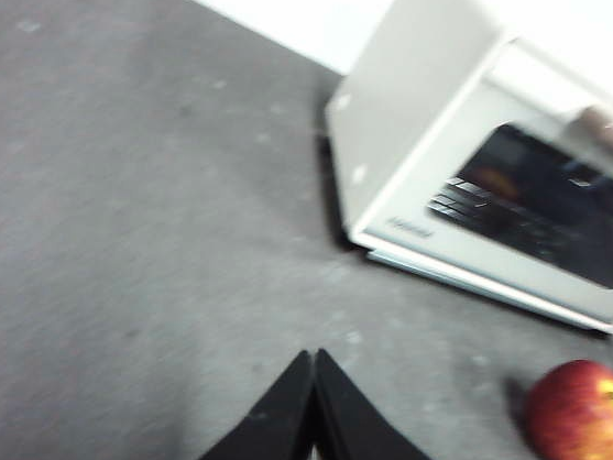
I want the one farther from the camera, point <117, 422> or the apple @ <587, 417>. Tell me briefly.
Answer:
Farther: the apple @ <587, 417>
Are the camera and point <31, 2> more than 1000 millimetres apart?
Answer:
No.
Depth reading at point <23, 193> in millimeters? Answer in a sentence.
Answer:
It's 309 millimetres away.
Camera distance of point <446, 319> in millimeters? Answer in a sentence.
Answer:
The camera is 429 millimetres from point <446, 319>.
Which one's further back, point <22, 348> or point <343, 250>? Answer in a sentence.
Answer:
Point <343, 250> lies farther out.
